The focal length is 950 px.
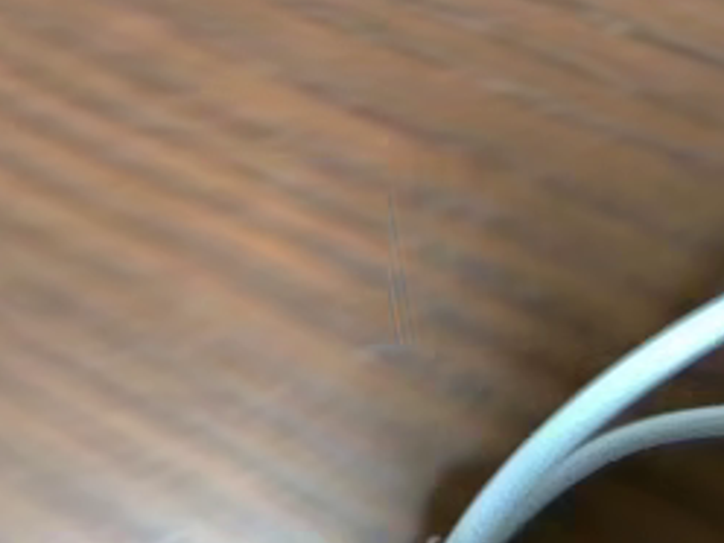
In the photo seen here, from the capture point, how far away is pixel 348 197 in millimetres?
112

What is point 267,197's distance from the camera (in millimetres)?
113

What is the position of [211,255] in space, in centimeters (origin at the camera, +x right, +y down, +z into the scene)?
(-1.8, -0.2, 11.4)

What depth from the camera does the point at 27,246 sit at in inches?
4.65

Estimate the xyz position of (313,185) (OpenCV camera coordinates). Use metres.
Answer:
(-0.006, -0.010, 0.113)

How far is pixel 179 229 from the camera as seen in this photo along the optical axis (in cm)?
11.5

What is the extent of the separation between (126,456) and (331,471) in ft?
0.082

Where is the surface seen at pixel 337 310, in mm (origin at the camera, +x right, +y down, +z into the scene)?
(-3, 5, 110)

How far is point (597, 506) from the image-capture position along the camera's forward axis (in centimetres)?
10.3

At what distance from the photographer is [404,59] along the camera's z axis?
4.43 inches

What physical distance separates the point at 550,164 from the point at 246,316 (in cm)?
3.9

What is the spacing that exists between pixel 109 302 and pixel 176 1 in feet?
0.125

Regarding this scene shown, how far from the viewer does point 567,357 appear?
0.105m

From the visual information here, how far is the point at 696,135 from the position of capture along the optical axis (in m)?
0.105

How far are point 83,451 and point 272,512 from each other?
0.025m

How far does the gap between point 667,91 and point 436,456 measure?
1.91 inches

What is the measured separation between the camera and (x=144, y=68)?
11.8cm

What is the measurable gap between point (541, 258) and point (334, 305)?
2.4 cm
